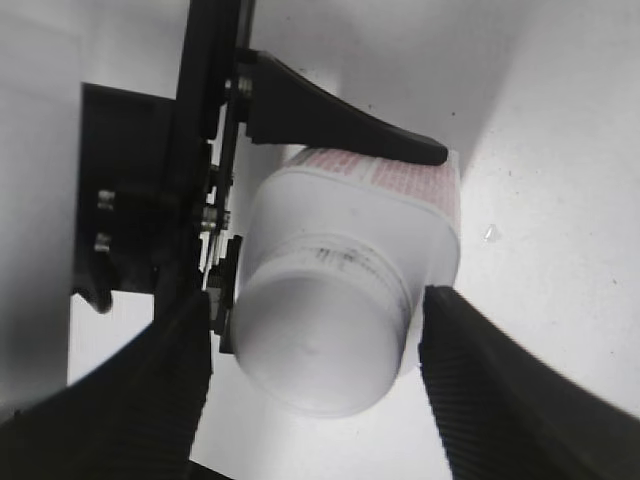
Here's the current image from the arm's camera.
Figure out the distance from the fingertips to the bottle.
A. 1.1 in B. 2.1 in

A

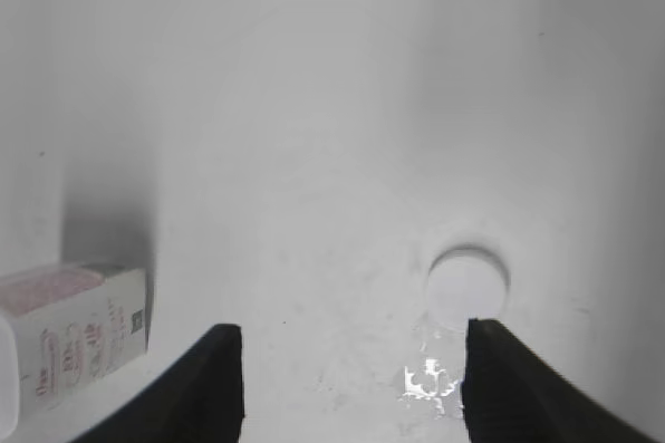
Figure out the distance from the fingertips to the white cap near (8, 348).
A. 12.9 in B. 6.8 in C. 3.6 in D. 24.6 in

B

